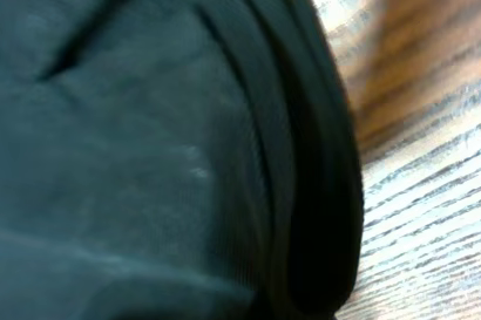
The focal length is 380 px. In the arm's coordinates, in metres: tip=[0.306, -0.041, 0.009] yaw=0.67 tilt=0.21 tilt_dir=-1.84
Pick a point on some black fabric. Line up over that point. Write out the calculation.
Black fabric: pixel (139, 182)
Spot straight below the gripper: (296, 260)
Error right in the picture ≈ -0.045 m
Error up in the picture ≈ 0.019 m
Picture right, in the arm's axes = (cos(yaw), sin(yaw)) = (cos(0.67), sin(0.67)) = (0.784, 0.621)
Picture up, in the arm's axes = (-sin(yaw), cos(yaw)) = (-0.621, 0.784)
Move = error right · picture right + error up · picture up = -0.045 · (0.784, 0.621) + 0.019 · (-0.621, 0.784) = (-0.047, -0.013) m
New position = tip + move = (0.306, -0.041) + (-0.047, -0.013) = (0.259, -0.054) m
Length of the move = √((-0.047)² + (-0.013)²) = 0.049 m
Lined up already (within 0.02 m)? 0.049 ≥ 0.02, so no
